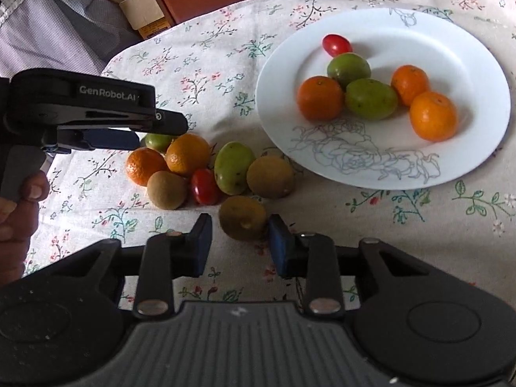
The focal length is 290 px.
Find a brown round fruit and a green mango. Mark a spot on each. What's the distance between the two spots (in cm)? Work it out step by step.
Brown round fruit: pixel (269, 174), depth ≈ 17.0 cm
Green mango: pixel (234, 158), depth ≈ 18.7 cm
Difference across the image ≈ 2.2 cm
Depth difference = 18.7 − 17.0 = 1.7 cm
Straight-line distance = √(difference across the image² + depth difference²) = √(2.2² + 1.7²) = 2.8 cm
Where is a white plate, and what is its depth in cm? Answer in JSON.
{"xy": [383, 154], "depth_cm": 16.0}
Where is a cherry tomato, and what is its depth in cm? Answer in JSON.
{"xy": [335, 44], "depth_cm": 22.2}
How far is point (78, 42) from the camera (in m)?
0.480
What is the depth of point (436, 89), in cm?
17.8
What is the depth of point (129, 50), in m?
0.419
